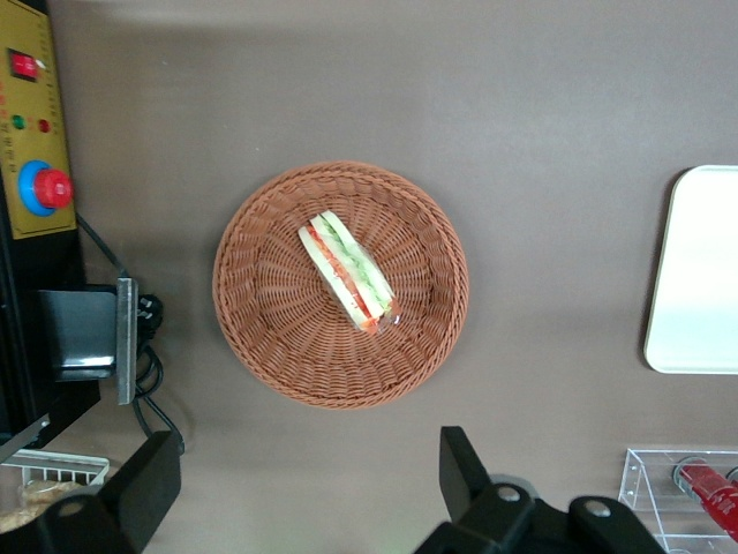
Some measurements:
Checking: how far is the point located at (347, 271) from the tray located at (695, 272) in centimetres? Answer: 43.9 cm
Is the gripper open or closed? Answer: It is open.
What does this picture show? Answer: A view from above of a gray surface with a woven basket holding a wrapped sandwich, surrounded by a control panel, a white tray, containers and black gripper fingers.
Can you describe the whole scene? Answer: A round reddish-brown wicker basket with a wrapped sandwich in it sits on a plain gray surface. On the left is a black machine with a yellow control panel and a cable, and a white slatted basket is partly visible below it. On the right are a white rounded tray and a clear container holding a red can or bottle, and two black gripper fingers reach in from the bottom edge.
